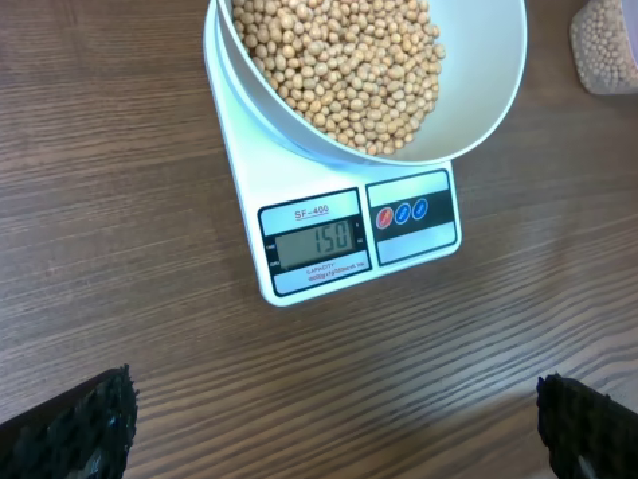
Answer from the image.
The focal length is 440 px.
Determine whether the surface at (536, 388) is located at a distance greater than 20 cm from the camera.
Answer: yes
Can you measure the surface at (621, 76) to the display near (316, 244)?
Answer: Measured point to point, the surface at (621, 76) and the display near (316, 244) are 30.0 cm apart.
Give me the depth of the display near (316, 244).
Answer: The camera sees the display near (316, 244) at a depth of 27.2 cm.
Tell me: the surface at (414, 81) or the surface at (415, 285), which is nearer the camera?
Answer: The nearer to the camera, of the surface at (414, 81) and the surface at (415, 285), is the surface at (414, 81).
